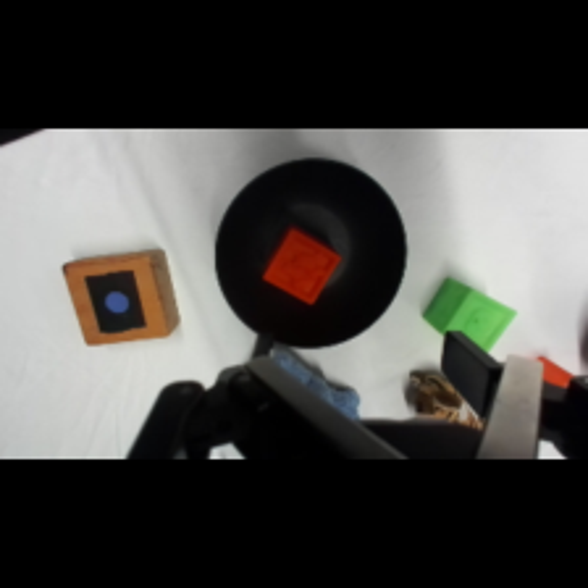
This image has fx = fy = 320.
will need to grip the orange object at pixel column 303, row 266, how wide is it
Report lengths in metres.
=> 0.05m
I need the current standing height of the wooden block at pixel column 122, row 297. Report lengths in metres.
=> 0.04m
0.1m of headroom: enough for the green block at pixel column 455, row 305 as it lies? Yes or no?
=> yes
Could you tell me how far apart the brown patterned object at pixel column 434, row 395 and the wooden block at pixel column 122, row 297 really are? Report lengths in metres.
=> 0.35m
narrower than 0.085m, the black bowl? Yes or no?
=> no
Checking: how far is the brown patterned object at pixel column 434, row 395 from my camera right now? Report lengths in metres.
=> 0.35m
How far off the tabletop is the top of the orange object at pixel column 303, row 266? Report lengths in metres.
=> 0.05m
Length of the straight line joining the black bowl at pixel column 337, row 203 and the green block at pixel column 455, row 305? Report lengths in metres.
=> 0.16m
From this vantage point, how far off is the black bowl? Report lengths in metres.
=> 0.32m
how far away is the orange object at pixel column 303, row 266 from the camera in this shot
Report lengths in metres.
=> 0.30m
